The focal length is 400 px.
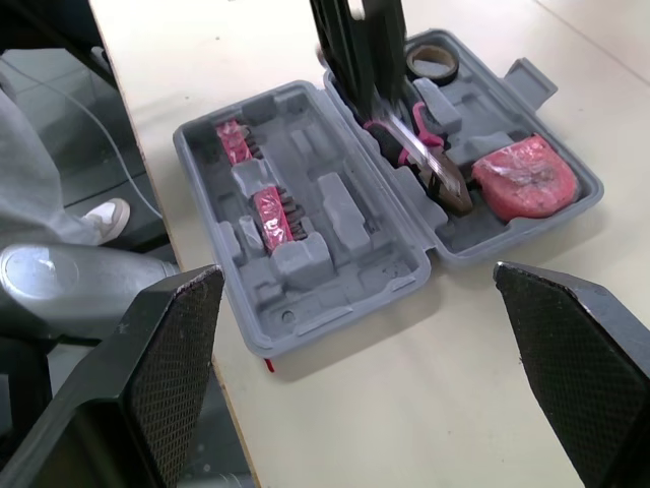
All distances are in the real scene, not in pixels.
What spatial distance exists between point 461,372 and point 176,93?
1.084ft

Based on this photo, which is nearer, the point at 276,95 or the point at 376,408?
the point at 376,408

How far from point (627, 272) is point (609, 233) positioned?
28 millimetres

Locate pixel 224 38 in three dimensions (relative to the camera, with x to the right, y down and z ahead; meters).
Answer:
(-0.097, -0.209, 0.392)

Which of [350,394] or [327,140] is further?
[327,140]

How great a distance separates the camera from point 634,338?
6.1cm

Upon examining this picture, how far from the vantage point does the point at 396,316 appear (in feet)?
0.786

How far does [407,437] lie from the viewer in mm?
211

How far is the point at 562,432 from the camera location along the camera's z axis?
0.246 feet

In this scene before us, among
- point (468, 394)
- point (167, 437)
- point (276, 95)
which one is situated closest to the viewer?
point (167, 437)

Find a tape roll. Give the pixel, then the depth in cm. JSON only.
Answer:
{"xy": [432, 63], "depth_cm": 33.4}

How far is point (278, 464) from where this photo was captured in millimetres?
212

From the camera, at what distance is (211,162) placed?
31.1 centimetres

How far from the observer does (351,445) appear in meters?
0.212

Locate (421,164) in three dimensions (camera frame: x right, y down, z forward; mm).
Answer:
(70, -57, 274)

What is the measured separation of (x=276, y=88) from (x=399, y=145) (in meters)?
0.114

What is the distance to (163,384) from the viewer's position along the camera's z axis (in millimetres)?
65

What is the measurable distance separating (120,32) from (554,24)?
1.424 feet
